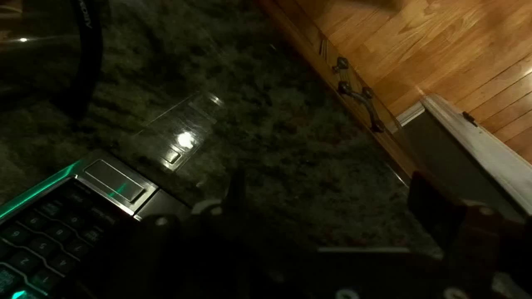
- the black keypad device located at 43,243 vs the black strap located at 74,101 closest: black keypad device
